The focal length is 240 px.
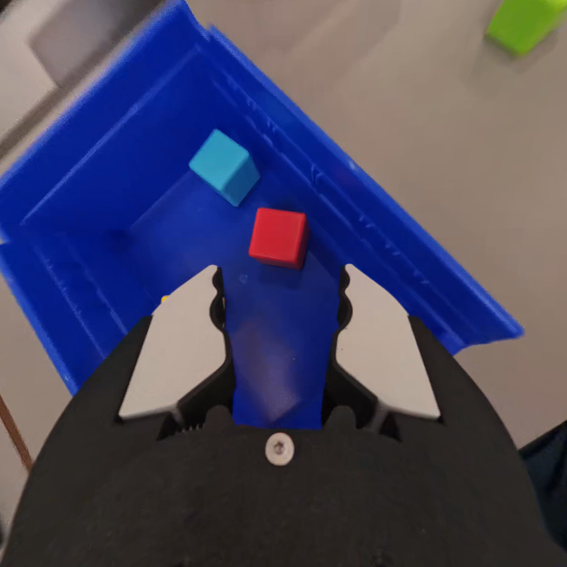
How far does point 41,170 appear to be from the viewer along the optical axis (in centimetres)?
17.8

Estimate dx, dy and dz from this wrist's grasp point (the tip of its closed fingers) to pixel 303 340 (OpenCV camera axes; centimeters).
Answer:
(2.0, 6.3, 8.0)

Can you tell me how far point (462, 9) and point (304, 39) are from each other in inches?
5.81

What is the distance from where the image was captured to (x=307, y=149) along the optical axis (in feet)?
0.486

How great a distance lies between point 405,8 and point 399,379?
13.71 inches

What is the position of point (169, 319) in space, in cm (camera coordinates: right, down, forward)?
(-4.2, 1.3, 8.7)

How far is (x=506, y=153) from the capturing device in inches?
8.09

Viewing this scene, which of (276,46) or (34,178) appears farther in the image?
(276,46)

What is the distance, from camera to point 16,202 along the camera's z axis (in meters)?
0.183

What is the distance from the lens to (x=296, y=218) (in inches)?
7.38

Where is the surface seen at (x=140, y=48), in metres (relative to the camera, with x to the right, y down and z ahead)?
(-0.097, -0.158, 0.160)

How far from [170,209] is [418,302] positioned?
25.1cm

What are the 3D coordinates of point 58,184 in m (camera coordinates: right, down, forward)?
(-0.180, -0.080, 0.191)

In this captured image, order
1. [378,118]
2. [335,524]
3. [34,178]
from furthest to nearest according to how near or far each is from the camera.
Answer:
[378,118]
[34,178]
[335,524]

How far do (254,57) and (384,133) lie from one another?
0.543 ft

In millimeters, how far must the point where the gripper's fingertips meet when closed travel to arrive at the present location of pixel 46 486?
117

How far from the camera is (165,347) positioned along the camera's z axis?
0.077 metres

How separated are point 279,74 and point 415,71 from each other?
13.2cm

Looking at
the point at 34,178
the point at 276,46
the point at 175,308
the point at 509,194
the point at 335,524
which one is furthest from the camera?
the point at 276,46

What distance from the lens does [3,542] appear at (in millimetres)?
280

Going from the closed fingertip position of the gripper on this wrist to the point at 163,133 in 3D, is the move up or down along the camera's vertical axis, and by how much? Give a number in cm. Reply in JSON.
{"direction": "up", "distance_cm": 12.3}

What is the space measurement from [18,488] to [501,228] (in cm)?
57.8

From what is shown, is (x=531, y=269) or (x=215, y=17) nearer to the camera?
(x=531, y=269)

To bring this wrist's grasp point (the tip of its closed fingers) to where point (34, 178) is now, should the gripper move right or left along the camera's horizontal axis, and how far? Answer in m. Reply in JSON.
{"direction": "left", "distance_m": 0.186}

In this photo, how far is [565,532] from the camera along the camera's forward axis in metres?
0.264

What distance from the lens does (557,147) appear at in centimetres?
19.9

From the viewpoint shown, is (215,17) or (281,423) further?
(215,17)
